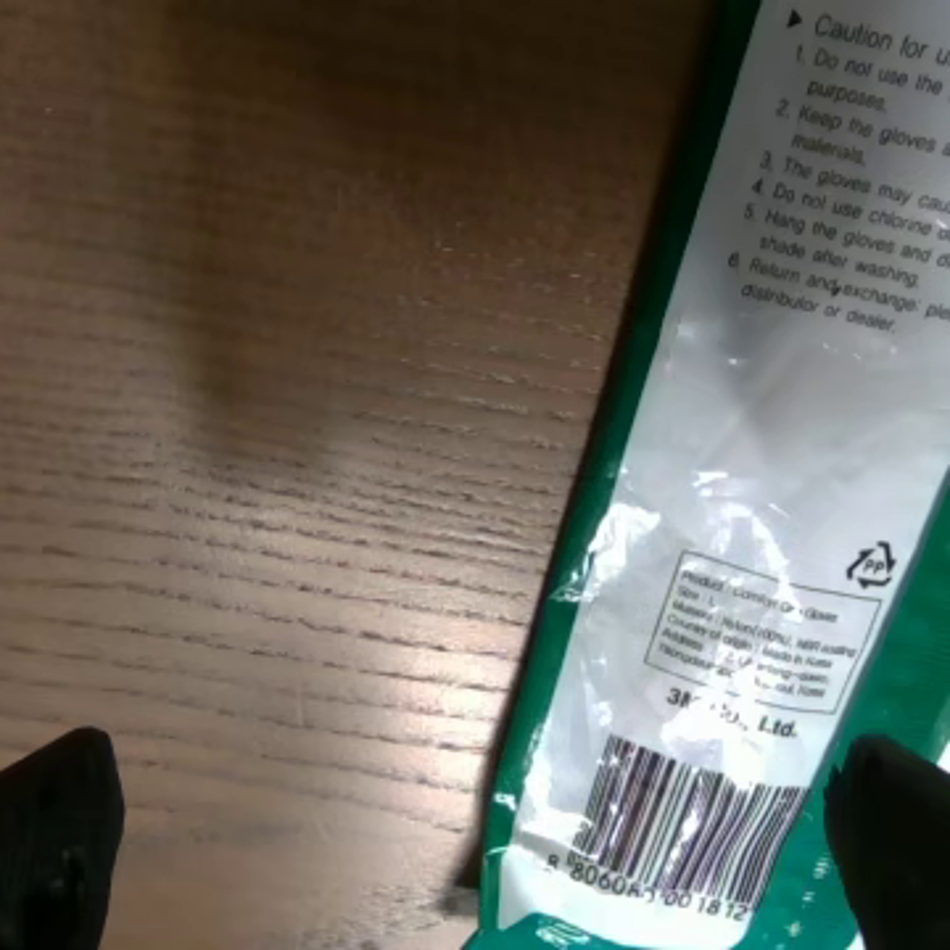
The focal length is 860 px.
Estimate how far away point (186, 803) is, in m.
0.17
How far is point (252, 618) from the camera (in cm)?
15.3
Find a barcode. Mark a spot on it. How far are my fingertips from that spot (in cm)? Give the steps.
Where the fingertips would meet: at (461, 779), depth ≈ 9.5 cm
Barcode: at (684, 832), depth ≈ 15.8 cm
Forward = object depth - fingertip depth = 15.8 - 9.5 = 6.3 cm
Right of the fingertips ≈ 4.1 cm
Down from the fingertips ≈ 3.2 cm
Distance = sqrt(forward^2 + right^2 + down^2) = sqrt(6.3^2 + 4.1^2 + 3.2^2) = 8.2 cm
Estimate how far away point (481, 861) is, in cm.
17.3
